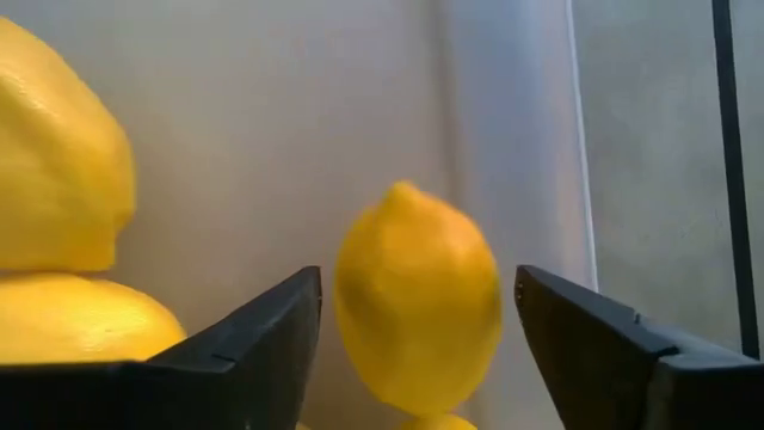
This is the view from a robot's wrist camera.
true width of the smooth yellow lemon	2 inches
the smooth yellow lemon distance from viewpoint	4 inches
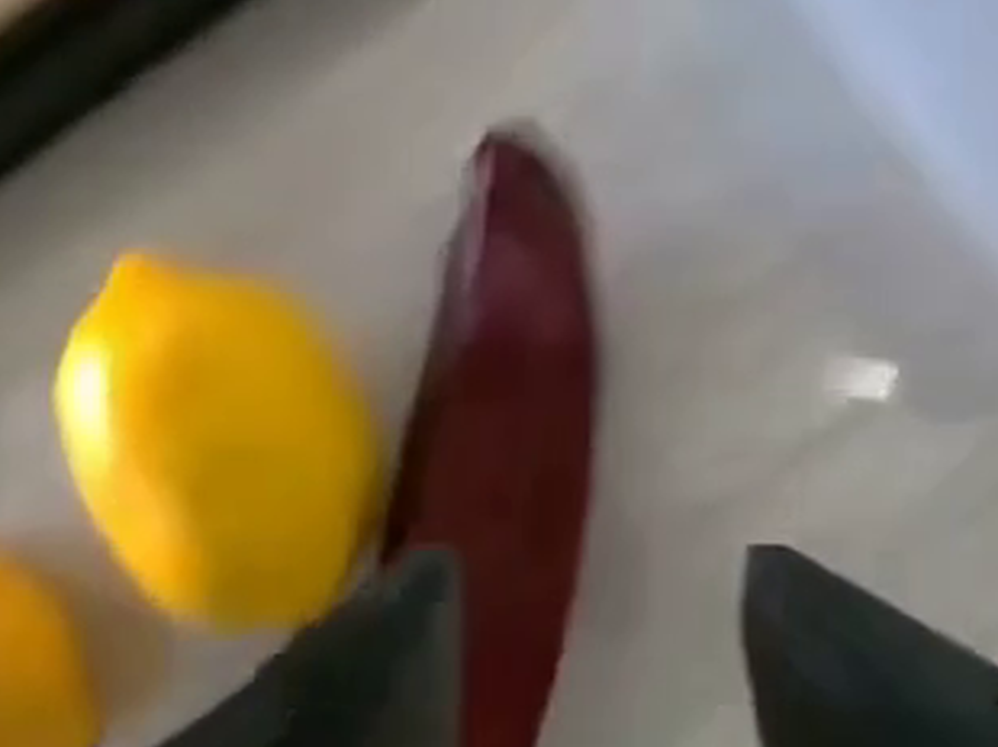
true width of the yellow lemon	2 inches
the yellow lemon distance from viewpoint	7 inches
